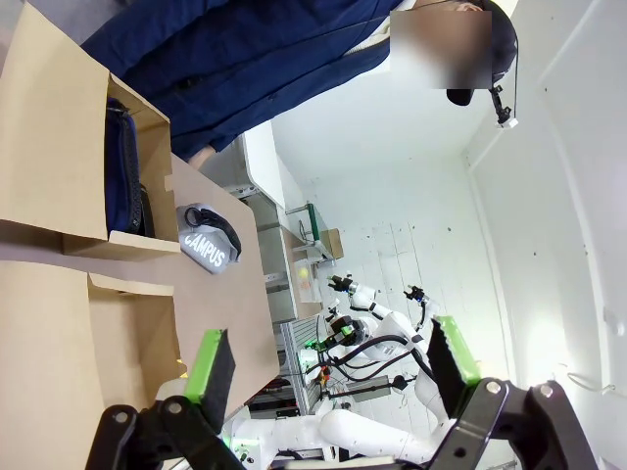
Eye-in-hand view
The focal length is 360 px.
**Question:** In this picture, how far from the camera is the spot at (519, 376)? Answer in m.
**Answer:** 2.74 m

**Question:** whats closer to the camera the spot at (541, 129) or the spot at (158, 168)
**Answer:** the spot at (158, 168)

**Question:** Roughly how far is the spot at (362, 226) from the spot at (519, 376) in the actual scene? Answer in m.
**Answer:** 2.16 m

**Question:** What's the depth of the spot at (458, 280) in this frame? Answer in m.
**Answer:** 3.26 m

